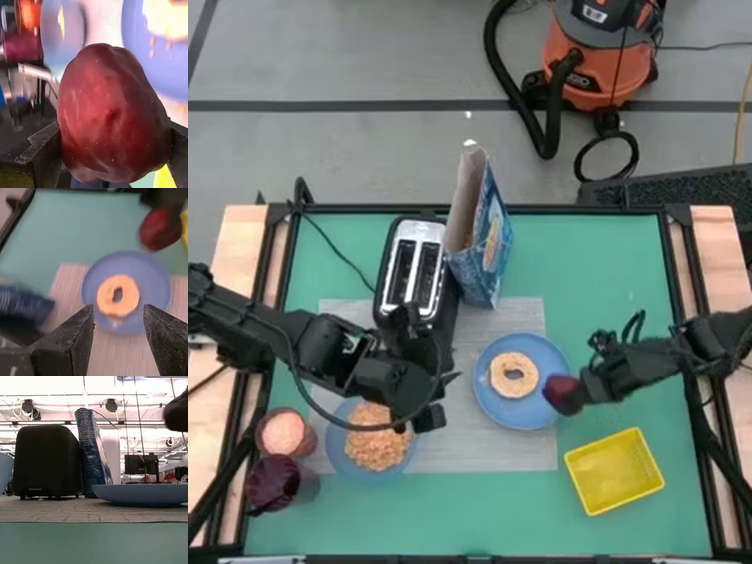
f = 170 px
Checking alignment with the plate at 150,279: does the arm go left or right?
right
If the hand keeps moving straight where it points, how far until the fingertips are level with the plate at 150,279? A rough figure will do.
273 mm
